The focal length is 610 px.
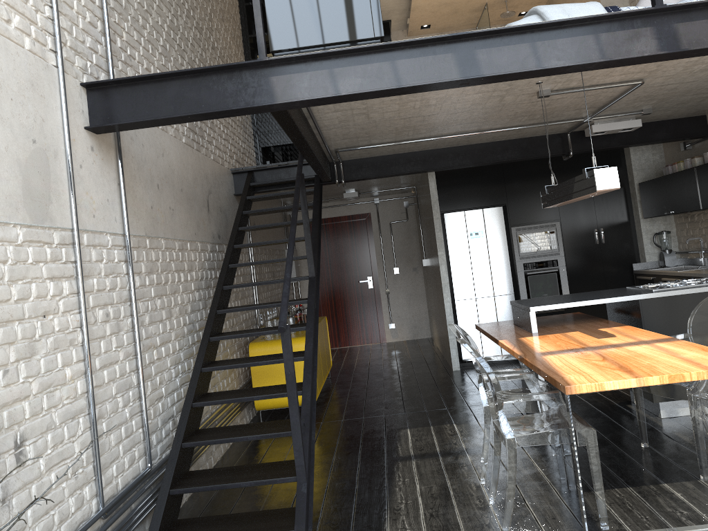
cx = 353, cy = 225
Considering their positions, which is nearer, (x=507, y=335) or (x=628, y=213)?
(x=507, y=335)

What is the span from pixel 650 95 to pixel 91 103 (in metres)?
4.25

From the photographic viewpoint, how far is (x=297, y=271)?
379 inches

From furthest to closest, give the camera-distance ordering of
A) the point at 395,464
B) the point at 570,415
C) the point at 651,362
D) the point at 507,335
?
1. the point at 507,335
2. the point at 395,464
3. the point at 651,362
4. the point at 570,415

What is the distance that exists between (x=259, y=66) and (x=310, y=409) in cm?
199

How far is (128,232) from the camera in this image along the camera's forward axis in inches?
137

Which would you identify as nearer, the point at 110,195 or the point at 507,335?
the point at 110,195

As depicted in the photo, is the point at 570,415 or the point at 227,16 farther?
the point at 227,16

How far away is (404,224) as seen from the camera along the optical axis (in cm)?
1043

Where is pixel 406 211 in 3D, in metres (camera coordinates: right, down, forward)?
(0.90, -0.25, 10.39)

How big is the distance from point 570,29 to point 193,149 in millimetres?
3156

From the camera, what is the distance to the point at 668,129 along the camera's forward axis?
6260mm

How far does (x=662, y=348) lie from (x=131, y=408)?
2.93m

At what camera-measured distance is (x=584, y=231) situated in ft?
24.2

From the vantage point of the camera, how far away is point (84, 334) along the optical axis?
287 cm

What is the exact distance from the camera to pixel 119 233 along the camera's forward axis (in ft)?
11.3

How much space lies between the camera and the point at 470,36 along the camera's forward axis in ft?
10.3

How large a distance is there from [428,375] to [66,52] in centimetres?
538

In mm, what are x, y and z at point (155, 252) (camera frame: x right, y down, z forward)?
(-1283, 170, 3962)

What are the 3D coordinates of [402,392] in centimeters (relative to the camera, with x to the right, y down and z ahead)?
(51, 174, 640)

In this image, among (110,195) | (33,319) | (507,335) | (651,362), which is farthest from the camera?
(507,335)

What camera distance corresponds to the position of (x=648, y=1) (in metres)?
4.81

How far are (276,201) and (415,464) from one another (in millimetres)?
5599
